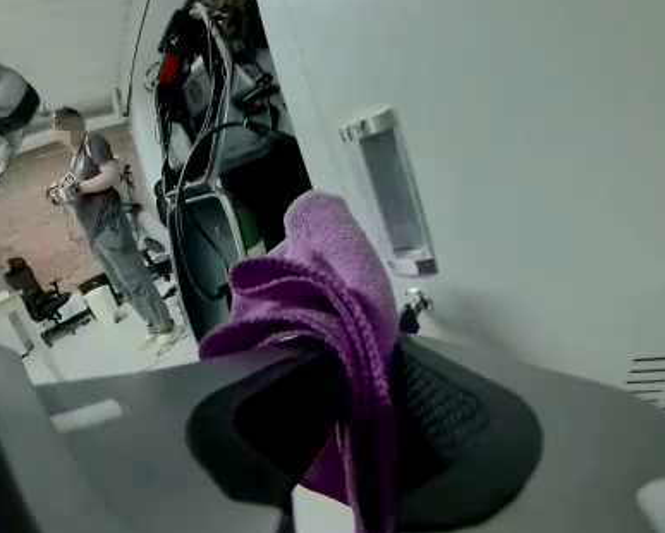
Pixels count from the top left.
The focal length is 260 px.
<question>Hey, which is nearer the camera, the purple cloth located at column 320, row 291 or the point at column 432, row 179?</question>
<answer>the purple cloth located at column 320, row 291</answer>
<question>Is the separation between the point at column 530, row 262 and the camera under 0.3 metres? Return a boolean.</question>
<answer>true</answer>
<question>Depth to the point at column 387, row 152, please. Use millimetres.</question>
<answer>roughly 147 millimetres</answer>
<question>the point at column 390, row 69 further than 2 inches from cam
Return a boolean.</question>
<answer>true</answer>
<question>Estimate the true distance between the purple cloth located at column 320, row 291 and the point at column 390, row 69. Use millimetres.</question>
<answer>roughly 126 millimetres</answer>
